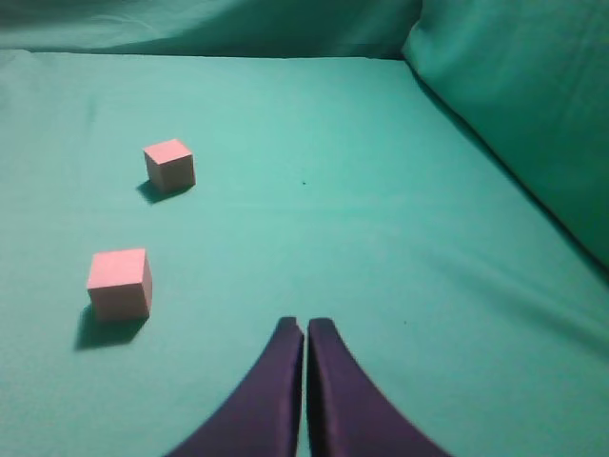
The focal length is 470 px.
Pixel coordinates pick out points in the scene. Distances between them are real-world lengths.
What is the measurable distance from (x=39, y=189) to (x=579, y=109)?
0.419m

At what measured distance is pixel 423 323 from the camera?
0.280 m

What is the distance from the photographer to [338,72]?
0.597m

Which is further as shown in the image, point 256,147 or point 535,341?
point 256,147

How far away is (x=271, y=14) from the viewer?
62.8 centimetres

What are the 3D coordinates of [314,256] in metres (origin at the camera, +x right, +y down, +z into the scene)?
(0.005, 0.031, 0.324)

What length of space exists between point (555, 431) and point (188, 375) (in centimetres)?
18.5

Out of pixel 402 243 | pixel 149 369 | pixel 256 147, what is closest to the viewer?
pixel 149 369

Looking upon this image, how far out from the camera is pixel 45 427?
0.223 m

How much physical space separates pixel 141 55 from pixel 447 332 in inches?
21.22

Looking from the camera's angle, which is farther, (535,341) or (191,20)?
(191,20)

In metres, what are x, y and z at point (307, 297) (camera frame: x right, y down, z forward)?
(0.001, 0.054, 0.293)

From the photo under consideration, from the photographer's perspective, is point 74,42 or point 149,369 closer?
point 149,369

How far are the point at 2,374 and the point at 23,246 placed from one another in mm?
106

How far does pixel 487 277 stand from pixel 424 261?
41 mm

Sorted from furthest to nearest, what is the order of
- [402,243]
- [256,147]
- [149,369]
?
[256,147], [402,243], [149,369]

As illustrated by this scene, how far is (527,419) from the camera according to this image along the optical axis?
0.765 feet

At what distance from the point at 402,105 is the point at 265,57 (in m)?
0.234

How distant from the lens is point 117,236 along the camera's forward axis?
334 mm

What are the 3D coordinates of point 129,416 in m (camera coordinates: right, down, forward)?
(-0.086, 0.100, 0.229)

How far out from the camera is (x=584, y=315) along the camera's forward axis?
28.8cm

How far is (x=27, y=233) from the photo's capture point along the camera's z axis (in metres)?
0.333

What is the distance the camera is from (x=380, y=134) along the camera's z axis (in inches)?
18.48
